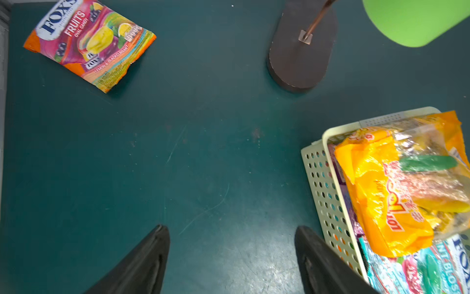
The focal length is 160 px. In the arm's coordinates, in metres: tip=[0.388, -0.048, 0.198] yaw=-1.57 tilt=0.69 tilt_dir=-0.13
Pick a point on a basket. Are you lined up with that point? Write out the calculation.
Basket: pixel (336, 228)
Where the gripper would land, going straight down: (220, 200)
Offset right in the image: about 0.166 m
Offset up in the image: about -0.033 m
Image right, in the arm's axes = (cos(yaw), sin(yaw)) = (cos(-1.57), sin(-1.57)) = (0.001, -1.000)
Image up, in the arm's axes = (-sin(yaw), cos(yaw)) = (1.000, 0.001)
Move = offset right * image right + offset up * image up = 0.166 * (0.001, -1.000) + (-0.033) * (1.000, 0.001) = (-0.033, -0.166) m
New position = tip + move = (0.388, -0.048) + (-0.033, -0.166) = (0.355, -0.214) m
Distance to move = sqrt((-0.033)^2 + (-0.166)^2) = 0.169 m
Lined up (within 0.02 m)? 0.169 >= 0.02, so no
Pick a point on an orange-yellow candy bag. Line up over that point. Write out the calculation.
Orange-yellow candy bag: pixel (404, 161)
Where the gripper would land, going straight down: (220, 200)
Offset right in the image: about 0.217 m
Offset up in the image: about 0.050 m
Image right, in the arm's axes = (cos(yaw), sin(yaw)) = (cos(-1.57), sin(-1.57)) = (0.001, -1.000)
Image up, in the arm's axes = (-sin(yaw), cos(yaw)) = (1.000, 0.001)
Move = offset right * image right + offset up * image up = 0.217 * (0.001, -1.000) + 0.050 * (1.000, 0.001) = (0.050, -0.217) m
New position = tip + move = (0.388, -0.048) + (0.050, -0.217) = (0.438, -0.265) m
Distance to move = sqrt(0.050^2 + (-0.217)^2) = 0.223 m
Lined up already (within 0.02 m)? 0.223 >= 0.02, so no
